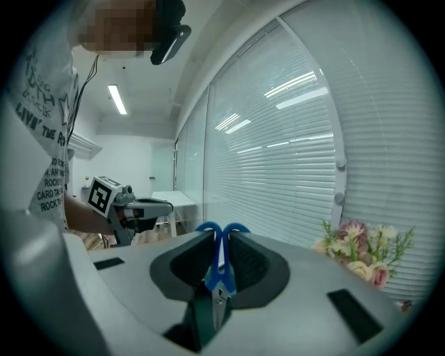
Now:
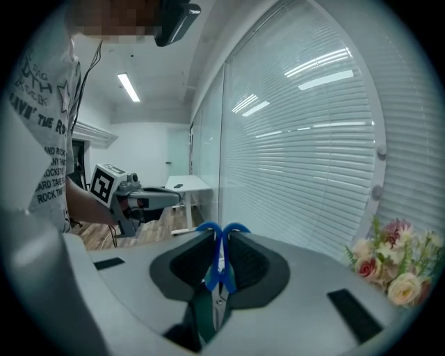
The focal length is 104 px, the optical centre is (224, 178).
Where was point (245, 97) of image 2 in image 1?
[228, 116]
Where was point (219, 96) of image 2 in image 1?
[204, 114]
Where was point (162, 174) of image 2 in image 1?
[145, 189]
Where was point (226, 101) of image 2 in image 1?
[210, 119]
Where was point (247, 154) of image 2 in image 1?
[230, 169]
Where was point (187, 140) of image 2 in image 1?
[171, 155]
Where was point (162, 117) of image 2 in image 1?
[147, 131]
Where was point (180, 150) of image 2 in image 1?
[164, 165]
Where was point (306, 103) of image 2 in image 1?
[280, 123]
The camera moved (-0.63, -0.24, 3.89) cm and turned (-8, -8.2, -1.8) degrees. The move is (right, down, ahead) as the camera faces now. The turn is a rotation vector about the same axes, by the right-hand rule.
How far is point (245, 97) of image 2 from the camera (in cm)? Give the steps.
Same point in image 1: (228, 116)
Lens distortion: too large to triangulate
Depth by eye ~ 65.6 cm
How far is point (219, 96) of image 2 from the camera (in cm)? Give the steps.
Same point in image 1: (204, 114)
Lens distortion: too large to triangulate
Depth by eye ~ 108.1 cm
